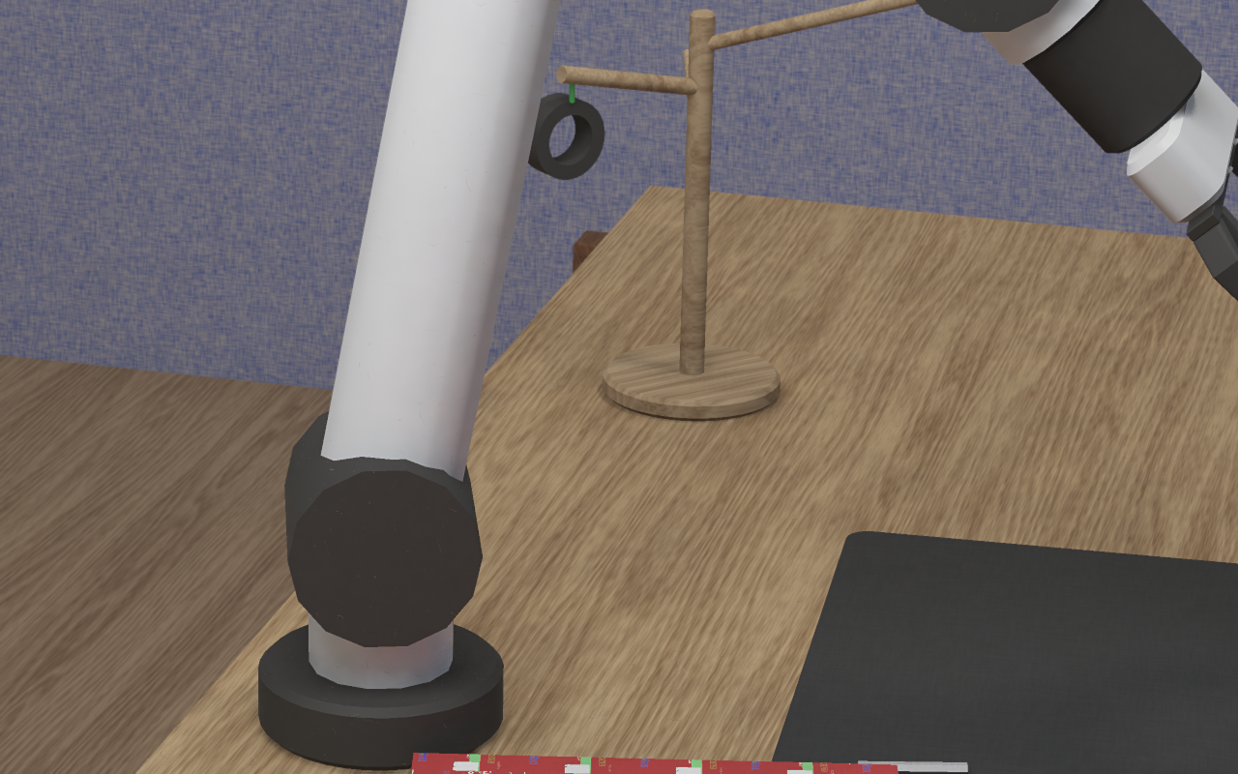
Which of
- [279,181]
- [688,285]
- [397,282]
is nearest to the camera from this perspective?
[397,282]

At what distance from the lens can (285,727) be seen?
198.9 cm

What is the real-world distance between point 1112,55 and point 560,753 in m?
0.452

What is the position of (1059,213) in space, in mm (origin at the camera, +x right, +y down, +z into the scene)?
(552, -217, 4886)

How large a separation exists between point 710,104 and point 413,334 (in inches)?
22.21

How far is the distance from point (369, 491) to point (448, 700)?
122mm

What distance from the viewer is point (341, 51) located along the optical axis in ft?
16.536

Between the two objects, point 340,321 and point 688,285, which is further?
point 340,321

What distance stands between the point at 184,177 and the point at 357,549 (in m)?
3.257

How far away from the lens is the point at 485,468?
237.9cm

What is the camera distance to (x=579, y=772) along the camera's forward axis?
1948 millimetres

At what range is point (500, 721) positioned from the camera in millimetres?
2024

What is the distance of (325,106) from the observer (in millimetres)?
5071

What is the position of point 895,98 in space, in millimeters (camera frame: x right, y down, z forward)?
(346, -362, 4887)

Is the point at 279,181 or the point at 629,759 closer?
the point at 629,759

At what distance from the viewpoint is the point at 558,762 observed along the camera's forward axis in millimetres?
1958

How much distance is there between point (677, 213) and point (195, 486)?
82.09 inches

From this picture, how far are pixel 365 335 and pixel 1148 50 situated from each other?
415 millimetres

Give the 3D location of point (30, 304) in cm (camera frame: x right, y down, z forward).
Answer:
(-79.5, -11.2, 526.6)

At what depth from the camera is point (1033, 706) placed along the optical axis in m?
2.070

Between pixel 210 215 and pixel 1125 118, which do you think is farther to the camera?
pixel 210 215

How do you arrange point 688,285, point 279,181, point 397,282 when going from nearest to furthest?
point 397,282 → point 688,285 → point 279,181

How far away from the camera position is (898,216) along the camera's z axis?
288.1 centimetres
